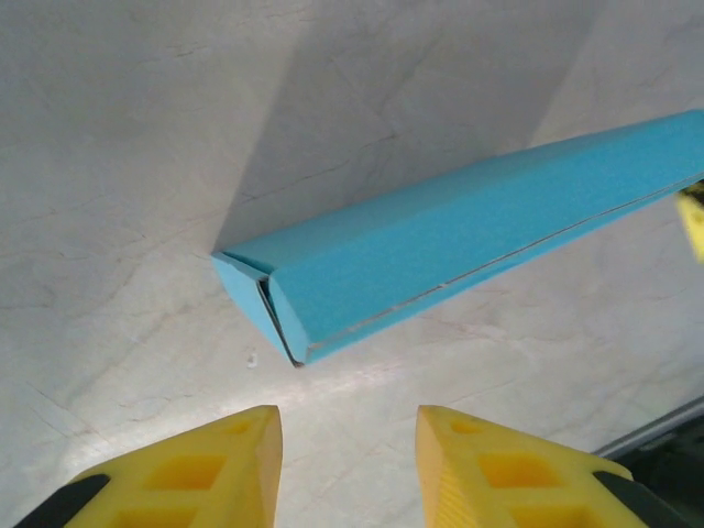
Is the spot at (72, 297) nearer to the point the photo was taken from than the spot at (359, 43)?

yes

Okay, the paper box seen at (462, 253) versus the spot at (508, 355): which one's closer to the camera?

the paper box seen at (462, 253)

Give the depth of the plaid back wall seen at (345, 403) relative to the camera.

plaid back wall not found

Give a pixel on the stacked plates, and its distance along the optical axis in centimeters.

no stacked plates in view

